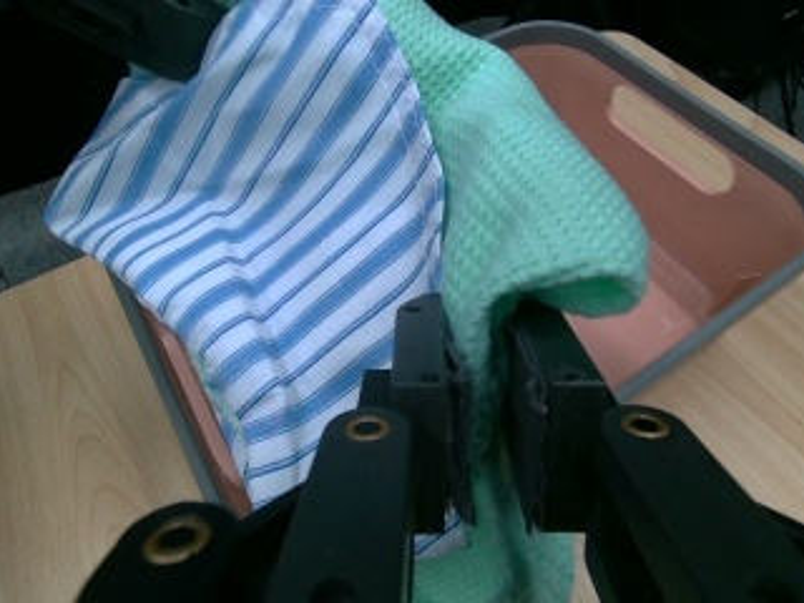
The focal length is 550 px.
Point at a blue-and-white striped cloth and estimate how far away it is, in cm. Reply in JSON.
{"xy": [249, 194], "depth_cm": 12.5}
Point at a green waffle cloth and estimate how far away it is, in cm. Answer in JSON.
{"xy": [546, 239], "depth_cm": 8.3}
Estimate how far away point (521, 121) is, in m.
0.097
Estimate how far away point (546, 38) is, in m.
0.308
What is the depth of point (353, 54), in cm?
11.1
